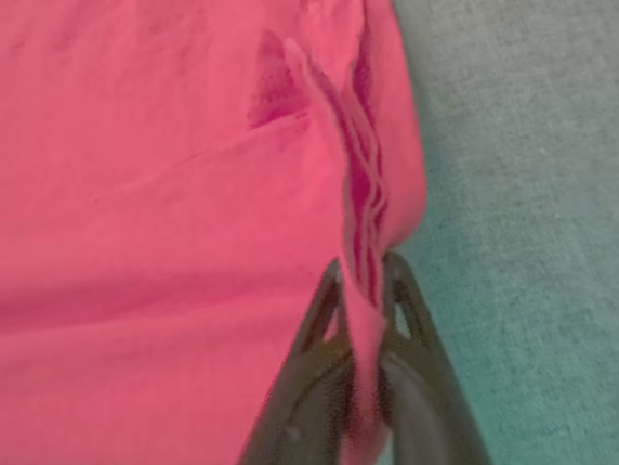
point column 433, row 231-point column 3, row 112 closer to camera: Point column 433, row 231
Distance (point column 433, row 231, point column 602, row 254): 43 mm
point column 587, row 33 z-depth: 141 mm
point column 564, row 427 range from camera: 127 mm
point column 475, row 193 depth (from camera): 140 mm
